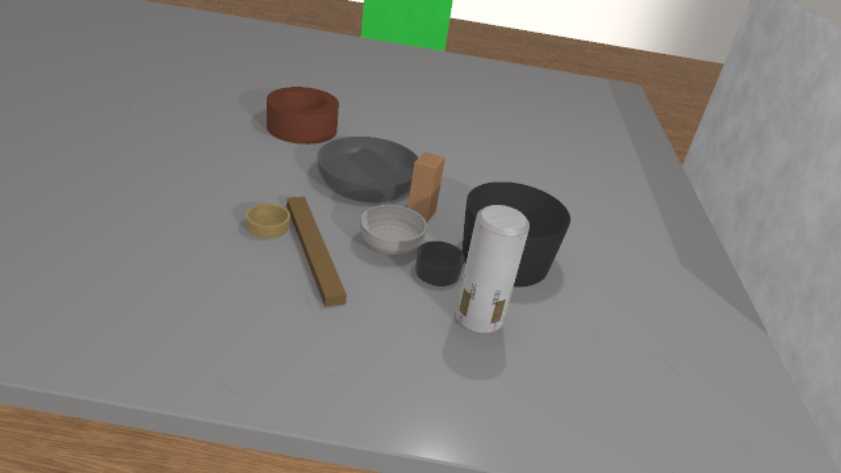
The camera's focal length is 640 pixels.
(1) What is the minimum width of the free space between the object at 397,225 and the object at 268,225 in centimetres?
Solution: 8.8 centimetres.
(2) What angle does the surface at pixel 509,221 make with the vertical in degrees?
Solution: 90 deg.
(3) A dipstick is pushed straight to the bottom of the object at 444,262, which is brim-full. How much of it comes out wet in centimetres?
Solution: 1.9 centimetres.
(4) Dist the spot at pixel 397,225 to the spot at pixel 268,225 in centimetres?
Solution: 16.1 centimetres.
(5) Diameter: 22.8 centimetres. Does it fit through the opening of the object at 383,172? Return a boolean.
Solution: False
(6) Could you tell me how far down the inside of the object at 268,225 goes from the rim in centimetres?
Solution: 1.4 centimetres.
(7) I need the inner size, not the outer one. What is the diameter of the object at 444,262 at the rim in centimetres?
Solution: 5.3 centimetres.
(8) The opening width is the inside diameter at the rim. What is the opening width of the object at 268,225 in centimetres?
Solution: 4.7 centimetres.
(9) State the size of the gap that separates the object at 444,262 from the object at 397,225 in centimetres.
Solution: 0.6 centimetres.
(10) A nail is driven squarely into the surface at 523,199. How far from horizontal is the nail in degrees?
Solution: 5 deg.
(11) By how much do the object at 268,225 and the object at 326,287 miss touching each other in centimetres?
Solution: 0.5 centimetres.
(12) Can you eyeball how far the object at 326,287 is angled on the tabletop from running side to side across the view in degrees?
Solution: 69 deg.
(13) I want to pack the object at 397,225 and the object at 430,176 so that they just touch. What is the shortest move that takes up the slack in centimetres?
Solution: 2.9 centimetres.
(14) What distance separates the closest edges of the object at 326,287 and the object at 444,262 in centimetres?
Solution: 9.5 centimetres.
